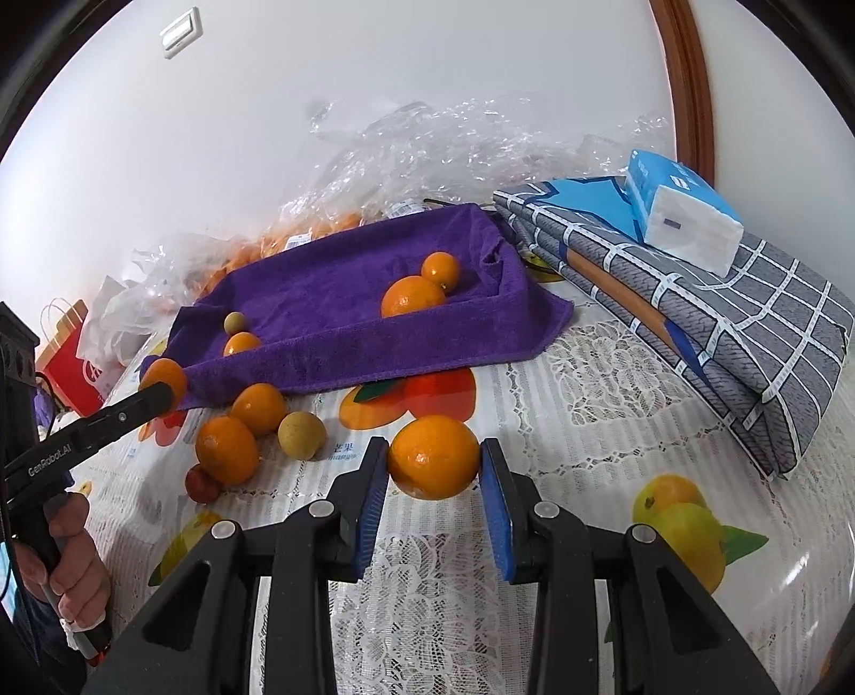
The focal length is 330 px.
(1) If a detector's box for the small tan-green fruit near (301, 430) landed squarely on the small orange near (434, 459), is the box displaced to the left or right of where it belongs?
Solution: right
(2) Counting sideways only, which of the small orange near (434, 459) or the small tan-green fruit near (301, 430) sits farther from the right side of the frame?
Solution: the small tan-green fruit
